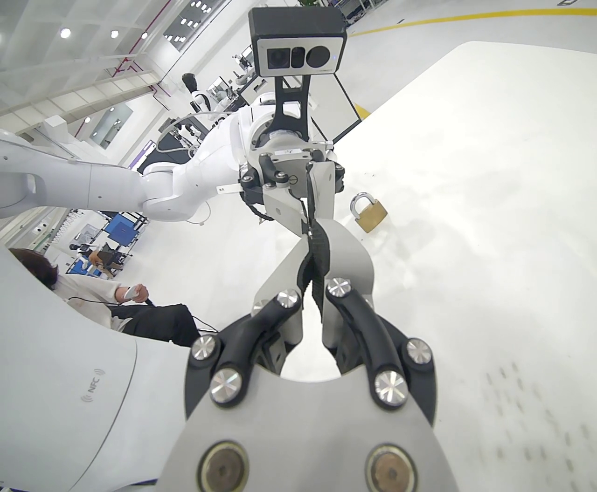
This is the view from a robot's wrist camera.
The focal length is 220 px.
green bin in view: 0.
Euclidean the point at (327,221)–the lock near (370,215): 0.2 m.
farther item, the point at (165,13) vs the point at (242,220): The point at (165,13).
